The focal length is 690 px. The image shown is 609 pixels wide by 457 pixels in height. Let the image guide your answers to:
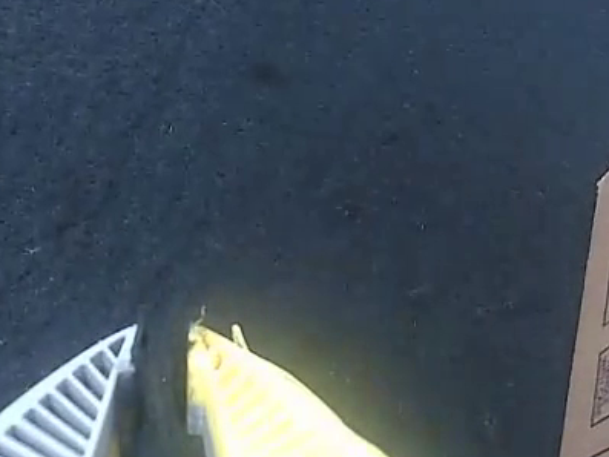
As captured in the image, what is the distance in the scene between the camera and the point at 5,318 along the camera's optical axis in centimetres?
22.5

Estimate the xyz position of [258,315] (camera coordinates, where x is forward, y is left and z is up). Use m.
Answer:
(0.233, 0.016, -0.029)

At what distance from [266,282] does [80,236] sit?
0.234 feet

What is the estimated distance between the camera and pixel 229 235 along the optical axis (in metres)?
0.254

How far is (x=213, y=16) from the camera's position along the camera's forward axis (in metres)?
0.356

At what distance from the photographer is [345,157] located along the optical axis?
28.7 cm

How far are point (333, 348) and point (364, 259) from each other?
39 mm

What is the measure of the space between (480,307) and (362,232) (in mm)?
50

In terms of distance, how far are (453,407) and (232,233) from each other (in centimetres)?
9.8

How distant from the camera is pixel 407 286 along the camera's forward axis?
24.4 cm

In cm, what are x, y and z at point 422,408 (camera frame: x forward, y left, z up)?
(21.3, -3.6, -5.5)

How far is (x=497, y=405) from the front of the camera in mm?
216

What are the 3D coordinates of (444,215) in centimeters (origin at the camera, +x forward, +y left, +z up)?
(26.8, -5.2, 0.5)

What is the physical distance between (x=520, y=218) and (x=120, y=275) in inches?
5.92

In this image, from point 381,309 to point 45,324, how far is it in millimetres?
113

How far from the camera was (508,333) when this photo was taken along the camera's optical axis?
23.4cm

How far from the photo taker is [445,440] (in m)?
0.207

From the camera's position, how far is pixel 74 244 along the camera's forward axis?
9.74 inches
